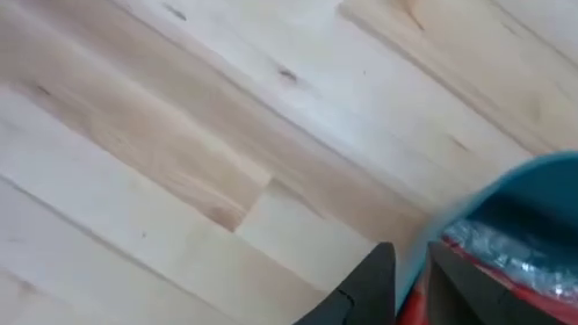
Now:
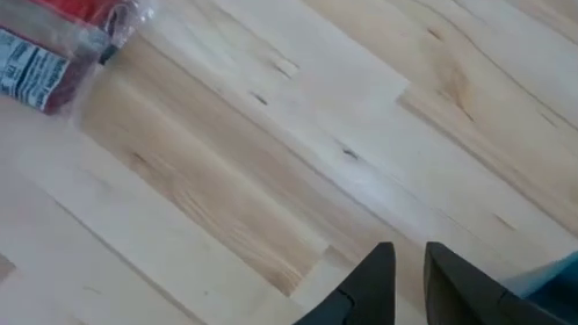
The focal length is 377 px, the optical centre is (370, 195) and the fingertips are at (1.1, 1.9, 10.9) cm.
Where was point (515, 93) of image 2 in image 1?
out of view
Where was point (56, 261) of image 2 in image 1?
out of view
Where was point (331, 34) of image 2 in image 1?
out of view
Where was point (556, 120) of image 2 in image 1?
[518, 28]
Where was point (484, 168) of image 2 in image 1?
[437, 85]
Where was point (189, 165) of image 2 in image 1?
[105, 97]
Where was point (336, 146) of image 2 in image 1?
[271, 67]
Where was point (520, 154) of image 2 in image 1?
[476, 68]
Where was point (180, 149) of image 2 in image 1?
[91, 79]
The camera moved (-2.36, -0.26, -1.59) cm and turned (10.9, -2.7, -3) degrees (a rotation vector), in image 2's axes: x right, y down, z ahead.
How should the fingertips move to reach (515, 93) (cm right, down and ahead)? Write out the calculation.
Match in image 1: out of view, so can't triangulate
Depth ~ 28.5 cm
Right of the camera = (x - centre x) * depth / focal length = (515 - 370) * 28.5 / 377 = 11.0 cm
Down from the camera = (y - centre y) * depth / focal length = (93 - 195) * 28.5 / 377 = -7.7 cm
From the fingertips = (right, down, depth) - fingertips = (11.0, -7.7, 28.5) - (1.1, 1.9, 10.9) = (9.9, -9.6, 17.6) cm
Between the fingers? no
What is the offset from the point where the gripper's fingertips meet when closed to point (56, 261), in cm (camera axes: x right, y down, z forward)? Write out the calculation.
Match in image 1: out of view, so can't triangulate
Depth ~ 23.4 cm
Right of the camera ~ -19.8 cm
Down from the camera ~ 4.2 cm
From the fingertips = (right, down, depth) - fingertips = (-19.8, 4.2, 23.4) - (1.1, 1.9, 10.9) = (-20.9, 2.3, 12.5) cm
Between the fingers? no
